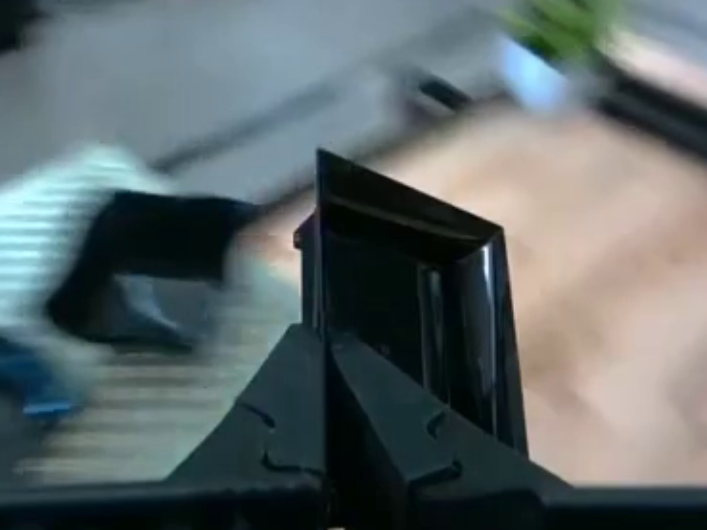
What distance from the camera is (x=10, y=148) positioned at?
1.997 meters

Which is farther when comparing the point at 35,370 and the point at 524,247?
the point at 524,247

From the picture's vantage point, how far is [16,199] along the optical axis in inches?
13.35

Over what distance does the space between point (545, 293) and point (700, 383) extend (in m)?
0.118

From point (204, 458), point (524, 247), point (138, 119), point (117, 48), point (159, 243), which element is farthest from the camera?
point (117, 48)

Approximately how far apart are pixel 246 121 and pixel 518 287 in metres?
1.807

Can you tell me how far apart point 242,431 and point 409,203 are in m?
0.079

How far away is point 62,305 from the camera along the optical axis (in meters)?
0.289

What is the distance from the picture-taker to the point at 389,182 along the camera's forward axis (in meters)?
0.133

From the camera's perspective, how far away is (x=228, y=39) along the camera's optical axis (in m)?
2.556

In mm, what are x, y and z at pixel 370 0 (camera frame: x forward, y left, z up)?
(2810, -73, 1200)

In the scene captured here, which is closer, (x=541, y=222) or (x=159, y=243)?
(x=159, y=243)

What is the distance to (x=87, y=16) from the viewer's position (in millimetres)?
2648

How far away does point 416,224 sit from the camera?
0.139m

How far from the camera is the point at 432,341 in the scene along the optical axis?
13.6 centimetres

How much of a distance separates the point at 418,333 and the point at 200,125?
2.141 m

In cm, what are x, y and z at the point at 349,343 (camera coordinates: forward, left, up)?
(9.9, 0.1, -1.2)
